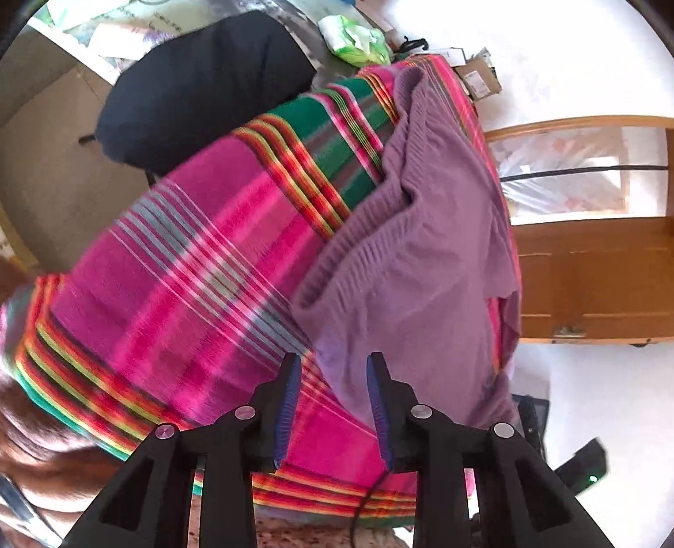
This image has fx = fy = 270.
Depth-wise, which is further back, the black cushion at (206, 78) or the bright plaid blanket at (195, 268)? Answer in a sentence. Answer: Out of the black cushion at (206, 78) and the bright plaid blanket at (195, 268), the one further from the camera is the black cushion.
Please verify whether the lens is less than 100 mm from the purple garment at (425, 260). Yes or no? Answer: No
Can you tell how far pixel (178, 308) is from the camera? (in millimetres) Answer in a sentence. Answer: Pixel (178, 308) lies at roughly 109 mm from the camera.
